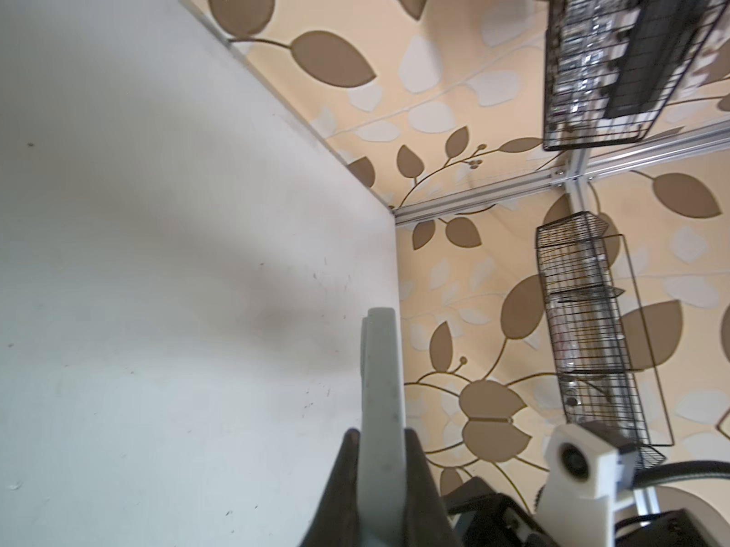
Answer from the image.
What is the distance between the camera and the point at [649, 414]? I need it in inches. Approximately 19.9 in.
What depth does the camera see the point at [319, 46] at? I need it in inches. Somewhere near 15.6 in.
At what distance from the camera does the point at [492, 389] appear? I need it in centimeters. 64.7 cm or so.
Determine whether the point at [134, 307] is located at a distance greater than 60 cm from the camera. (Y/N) N
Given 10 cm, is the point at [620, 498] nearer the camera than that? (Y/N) N
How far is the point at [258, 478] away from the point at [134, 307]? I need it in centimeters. Close to 19.4 cm.
